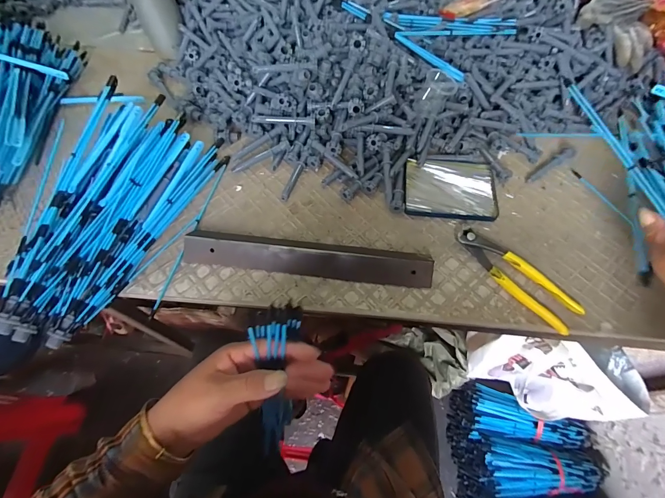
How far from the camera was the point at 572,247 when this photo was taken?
1.522ft

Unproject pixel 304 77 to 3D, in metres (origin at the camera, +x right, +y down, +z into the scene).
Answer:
(-0.042, -0.256, 0.512)

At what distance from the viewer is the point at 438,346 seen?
97.4cm

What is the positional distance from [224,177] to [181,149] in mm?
69

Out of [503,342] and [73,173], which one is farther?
[503,342]

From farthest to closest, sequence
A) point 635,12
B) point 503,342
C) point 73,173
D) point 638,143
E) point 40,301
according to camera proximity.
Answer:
point 503,342 → point 635,12 → point 638,143 → point 73,173 → point 40,301

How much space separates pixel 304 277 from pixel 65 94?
20.72 inches

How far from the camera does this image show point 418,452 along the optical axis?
0.524 m

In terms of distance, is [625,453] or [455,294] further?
[625,453]

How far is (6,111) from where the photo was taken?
0.484 metres

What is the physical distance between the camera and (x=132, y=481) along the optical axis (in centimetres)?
28.7

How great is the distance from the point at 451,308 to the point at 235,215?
0.313 meters

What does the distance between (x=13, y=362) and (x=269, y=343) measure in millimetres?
960

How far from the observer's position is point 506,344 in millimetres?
793

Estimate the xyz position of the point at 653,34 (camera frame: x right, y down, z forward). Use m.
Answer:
(0.562, -0.376, 0.609)

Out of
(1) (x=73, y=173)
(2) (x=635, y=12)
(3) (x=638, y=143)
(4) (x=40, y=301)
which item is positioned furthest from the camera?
(2) (x=635, y=12)

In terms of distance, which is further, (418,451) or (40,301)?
(418,451)

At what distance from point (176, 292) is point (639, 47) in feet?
2.701

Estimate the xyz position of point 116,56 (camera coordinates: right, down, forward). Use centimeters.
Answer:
(-40.6, -36.3, 64.5)

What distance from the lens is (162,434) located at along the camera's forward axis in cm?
28.6

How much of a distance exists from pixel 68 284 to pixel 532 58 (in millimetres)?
746

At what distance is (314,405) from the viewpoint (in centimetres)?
105.4

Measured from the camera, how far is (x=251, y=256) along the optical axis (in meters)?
0.439
